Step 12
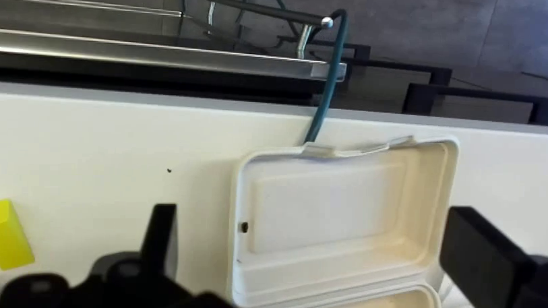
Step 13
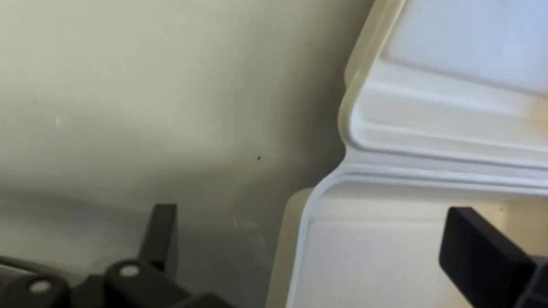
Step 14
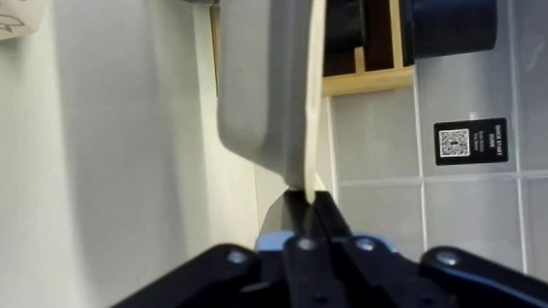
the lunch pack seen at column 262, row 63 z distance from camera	163 mm.
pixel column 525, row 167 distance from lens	620 mm.
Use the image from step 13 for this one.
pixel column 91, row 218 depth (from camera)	270 mm.
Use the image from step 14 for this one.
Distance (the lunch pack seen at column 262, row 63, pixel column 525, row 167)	546 mm.
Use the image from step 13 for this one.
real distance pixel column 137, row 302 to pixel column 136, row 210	183 mm.
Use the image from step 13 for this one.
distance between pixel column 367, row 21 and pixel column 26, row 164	182 mm.
